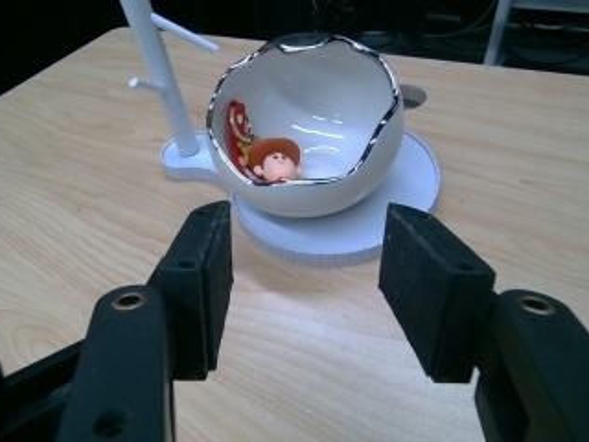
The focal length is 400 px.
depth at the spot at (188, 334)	0.08 m
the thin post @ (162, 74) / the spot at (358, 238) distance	0.20 m
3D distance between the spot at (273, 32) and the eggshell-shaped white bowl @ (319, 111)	1.48 m
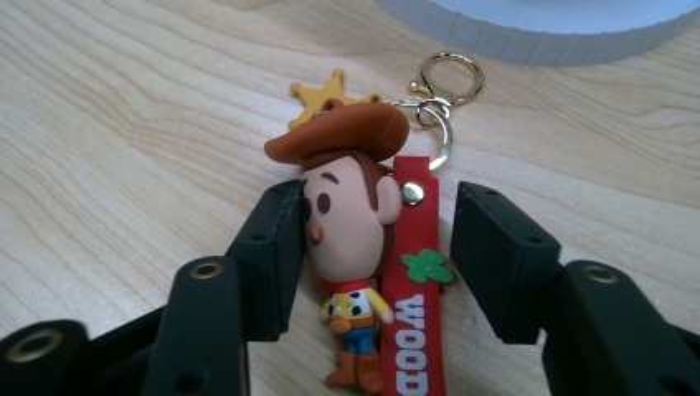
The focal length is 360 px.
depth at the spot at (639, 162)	0.12 m
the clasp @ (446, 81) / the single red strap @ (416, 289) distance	0.08 m
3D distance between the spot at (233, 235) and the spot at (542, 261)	0.08 m
